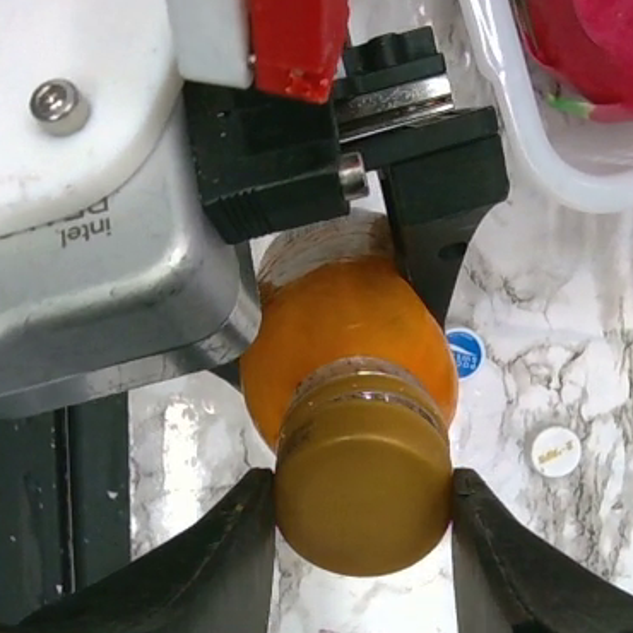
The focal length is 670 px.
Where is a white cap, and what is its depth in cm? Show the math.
Position in the image: (556, 447)
Edges: (556, 426), (556, 476)
Size in the image = 476 - 426 = 50 px
Physical size ~ 2.7 cm
Distance from the camera = focal length * physical size / size in the image = 670 * 2.7 / 50 = 36.2 cm
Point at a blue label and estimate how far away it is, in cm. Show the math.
Position in the image: (466, 344)
Edges: (460, 328), (474, 372)
Size in the image = sqrt((474 - 460)**2 + (372 - 328)**2) = 46 px
Physical size ~ 2.4 cm
Distance from the camera = focal length * physical size / size in the image = 670 * 2.4 / 46 = 35.0 cm
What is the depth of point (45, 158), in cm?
6.8
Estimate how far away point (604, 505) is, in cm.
38.7
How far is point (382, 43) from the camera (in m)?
0.121
